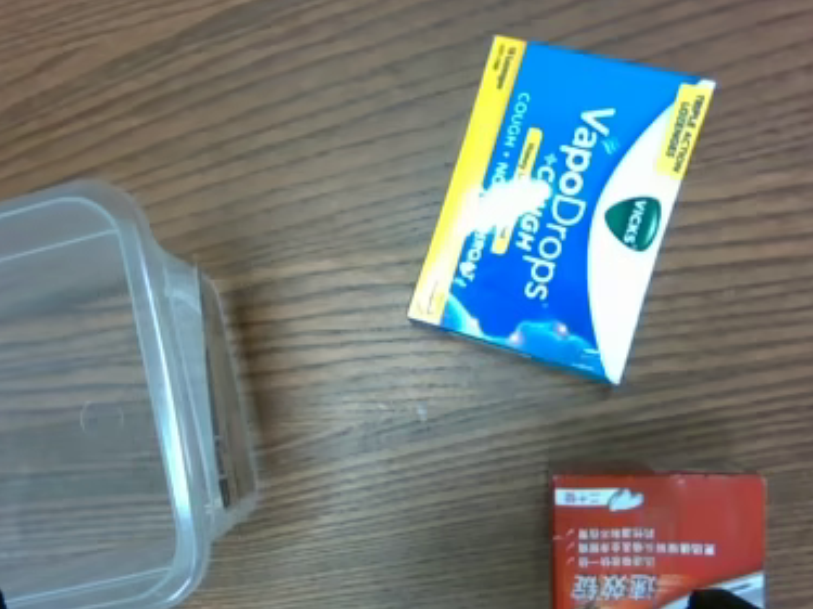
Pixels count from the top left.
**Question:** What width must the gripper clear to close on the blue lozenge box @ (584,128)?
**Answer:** The blue lozenge box @ (584,128) measures 7.8 centimeters across.

